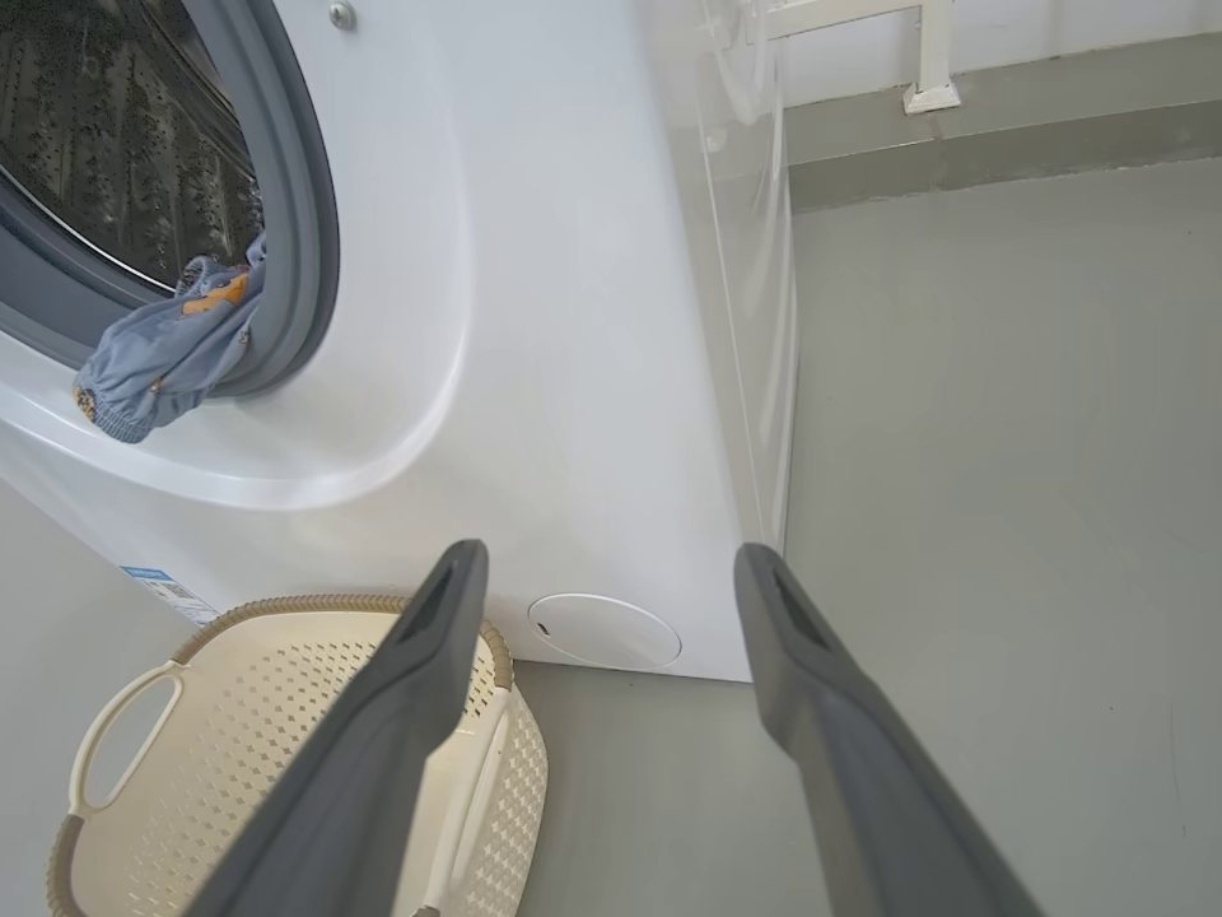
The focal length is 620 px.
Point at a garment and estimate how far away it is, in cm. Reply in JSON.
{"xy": [164, 354], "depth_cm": 28.4}
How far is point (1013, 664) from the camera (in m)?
0.40
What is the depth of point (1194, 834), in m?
0.31
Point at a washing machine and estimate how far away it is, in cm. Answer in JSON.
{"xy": [498, 163], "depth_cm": 19.7}
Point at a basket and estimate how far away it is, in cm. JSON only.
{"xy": [261, 670], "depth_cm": 47.8}
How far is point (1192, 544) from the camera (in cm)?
40.9
